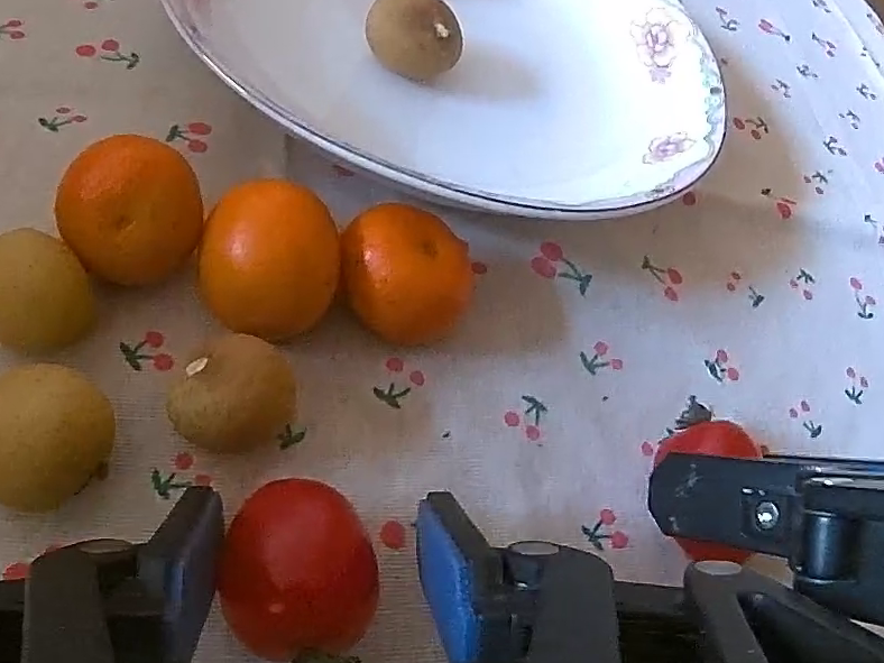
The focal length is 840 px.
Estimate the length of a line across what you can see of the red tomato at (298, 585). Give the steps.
Actual span ~ 3.2 cm
Opposite edges: (298, 478), (298, 659)
Apparent span = 659 - 478 = 181 px
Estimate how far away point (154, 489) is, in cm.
16.9
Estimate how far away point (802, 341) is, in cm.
23.6
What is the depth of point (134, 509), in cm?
16.6
